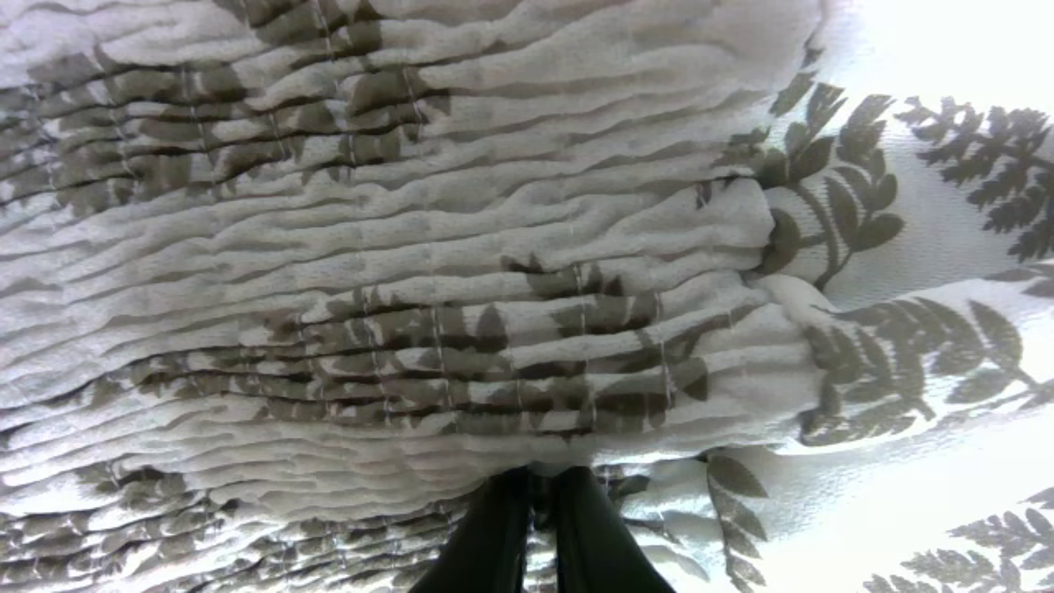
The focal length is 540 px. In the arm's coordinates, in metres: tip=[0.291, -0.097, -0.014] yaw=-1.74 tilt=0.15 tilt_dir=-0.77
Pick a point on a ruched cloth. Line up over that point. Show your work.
Ruched cloth: pixel (412, 247)
Where the gripper would land: (525, 486)
Gap right in the image ≈ -0.017 m
Gap up in the image ≈ 0.045 m
Image right, in the arm's axes = (cos(yaw), sin(yaw)) = (cos(-1.74), sin(-1.74)) = (-0.168, -0.986)
Image up, in the arm's axes = (-sin(yaw), cos(yaw)) = (0.986, -0.168)
Move = gap right × image right + gap up × image up = -0.017 × (-0.168, -0.986) + 0.045 × (0.986, -0.168) = (0.047, 0.009) m
Target = tip + move = (0.291, -0.097) + (0.047, 0.009) = (0.338, -0.088) m
Distance to move = √(0.047² + 0.009²) = 0.048 m
Already lined up (within 0.02 m)? 0.048 ≥ 0.02, so no
